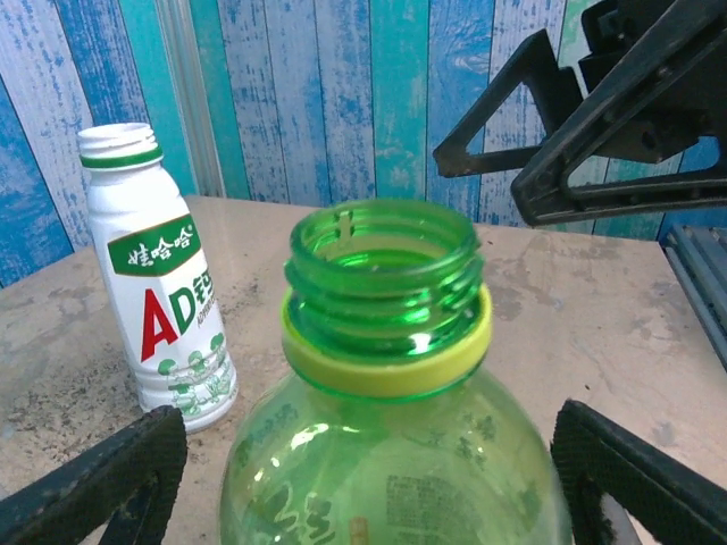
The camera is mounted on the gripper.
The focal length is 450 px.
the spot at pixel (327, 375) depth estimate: 7.7cm
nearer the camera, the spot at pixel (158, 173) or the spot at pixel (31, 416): the spot at pixel (158, 173)
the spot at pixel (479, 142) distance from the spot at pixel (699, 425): 43.4cm
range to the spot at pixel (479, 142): 61.8cm
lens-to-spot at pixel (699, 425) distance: 29.8cm
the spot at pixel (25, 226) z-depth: 52.6cm
